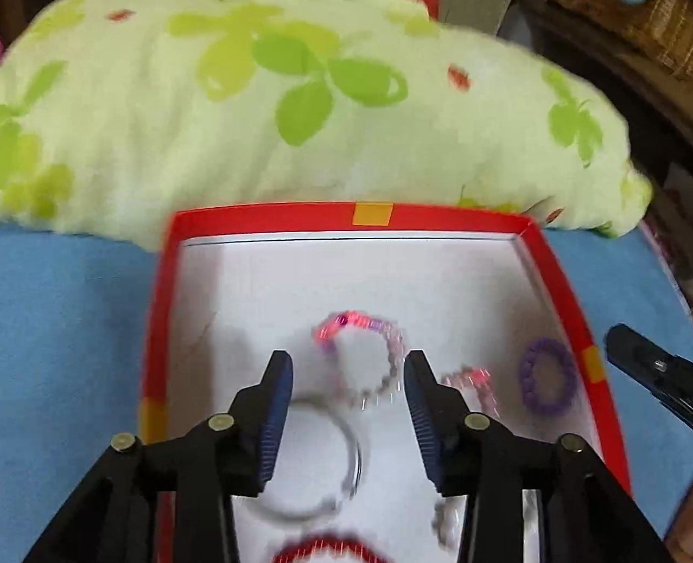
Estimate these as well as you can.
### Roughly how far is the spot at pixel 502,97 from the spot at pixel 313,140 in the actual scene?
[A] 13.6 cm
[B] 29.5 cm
A

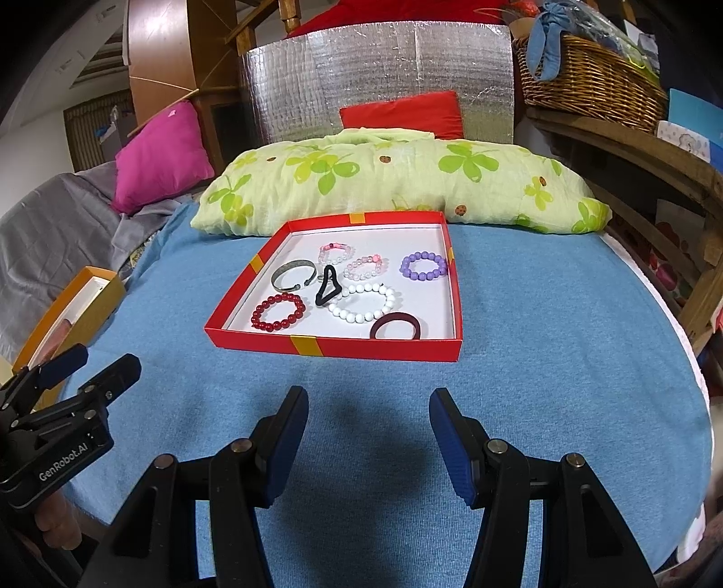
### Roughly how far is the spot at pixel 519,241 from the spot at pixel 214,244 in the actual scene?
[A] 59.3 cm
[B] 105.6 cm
A

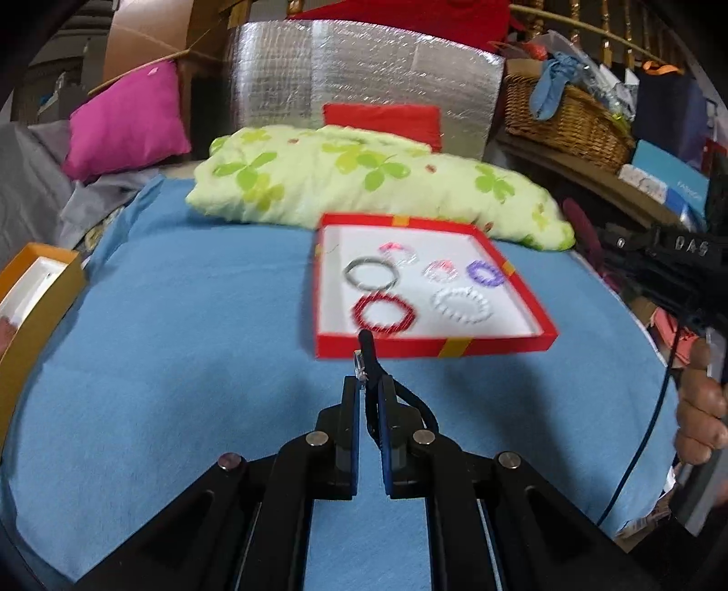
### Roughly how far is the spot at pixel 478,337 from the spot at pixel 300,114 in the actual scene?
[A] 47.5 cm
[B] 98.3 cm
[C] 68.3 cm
B

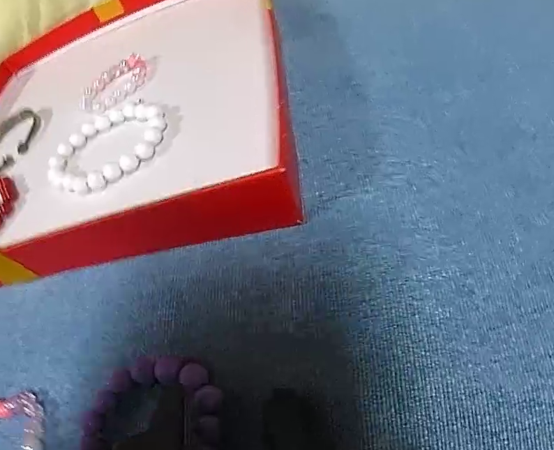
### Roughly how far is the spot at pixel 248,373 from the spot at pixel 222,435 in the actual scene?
2.2 cm.

